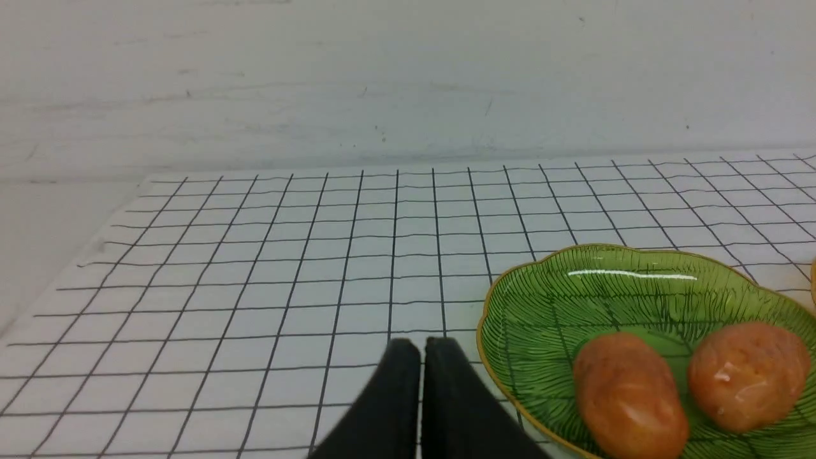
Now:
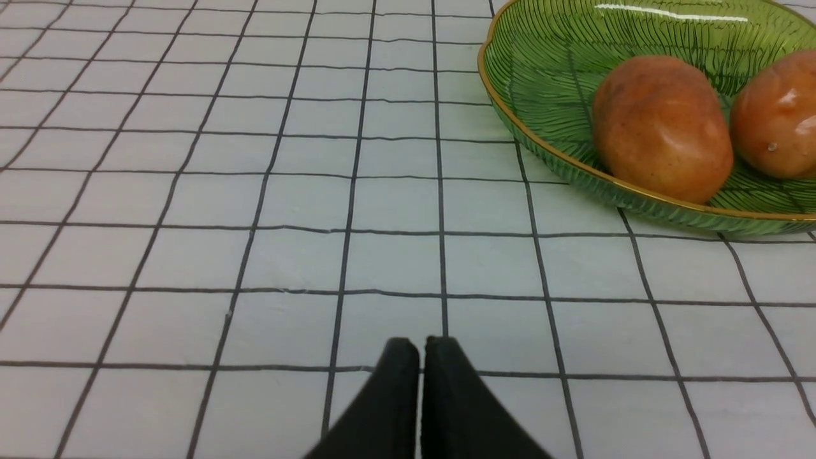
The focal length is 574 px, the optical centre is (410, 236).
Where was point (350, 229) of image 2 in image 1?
out of view
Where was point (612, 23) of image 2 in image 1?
[588, 281]
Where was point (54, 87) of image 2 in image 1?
[139, 371]
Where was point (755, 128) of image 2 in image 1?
[705, 393]
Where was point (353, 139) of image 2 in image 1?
hidden
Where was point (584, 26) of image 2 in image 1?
[564, 284]
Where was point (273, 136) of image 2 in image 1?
[315, 408]
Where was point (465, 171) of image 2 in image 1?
hidden
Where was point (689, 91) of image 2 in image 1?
[643, 373]
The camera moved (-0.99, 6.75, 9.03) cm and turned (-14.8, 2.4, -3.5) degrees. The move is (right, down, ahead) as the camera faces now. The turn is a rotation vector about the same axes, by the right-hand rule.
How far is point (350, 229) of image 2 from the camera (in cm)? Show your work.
Same point in image 1: out of view, so can't triangulate
Depth ≈ 28.8 cm
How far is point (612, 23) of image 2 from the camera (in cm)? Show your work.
Same point in image 1: (588, 281)
Lens distortion: small
Without the rotation = (588, 281) rotated by (14.8, -2.4, 3.5) degrees = (565, 142)
Parallax in y = 142 - 23 = 119 px
Pixels from centre = 142 - 236 = -94 px
Depth = (focal length × move down - pixels from centre × move ahead) / parallax = (574 × 6.75 - (-94) × 9.03) / 119 = (3874.5 - (-848.82)) / 119 = 4723.32 / 119 = 39.7 cm
